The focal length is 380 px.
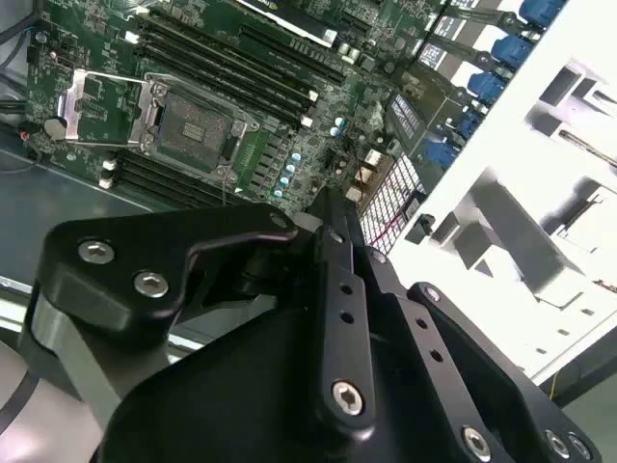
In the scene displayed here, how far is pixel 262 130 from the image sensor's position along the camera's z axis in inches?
13.35

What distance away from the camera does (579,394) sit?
71.28 inches

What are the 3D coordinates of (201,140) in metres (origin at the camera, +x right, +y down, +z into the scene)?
(-0.096, -0.081, 0.345)

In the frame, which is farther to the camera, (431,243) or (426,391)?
(431,243)

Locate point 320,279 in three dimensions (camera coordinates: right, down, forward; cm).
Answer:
(0.3, 1.2, 9.3)

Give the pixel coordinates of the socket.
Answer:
[194, 126]

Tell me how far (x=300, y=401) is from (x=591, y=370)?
2195 mm

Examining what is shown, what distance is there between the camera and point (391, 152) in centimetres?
31.8

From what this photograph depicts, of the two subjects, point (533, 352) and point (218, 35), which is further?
point (533, 352)

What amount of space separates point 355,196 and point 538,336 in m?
0.340

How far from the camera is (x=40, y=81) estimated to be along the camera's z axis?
323mm

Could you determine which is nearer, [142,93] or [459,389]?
[459,389]

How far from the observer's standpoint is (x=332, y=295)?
0.286ft

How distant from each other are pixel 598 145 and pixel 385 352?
376 mm

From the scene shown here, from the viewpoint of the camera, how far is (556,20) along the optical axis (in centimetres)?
15.6

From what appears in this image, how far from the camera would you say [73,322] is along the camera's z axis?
68mm

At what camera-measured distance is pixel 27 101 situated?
33.3 cm

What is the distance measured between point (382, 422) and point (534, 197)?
38.1cm
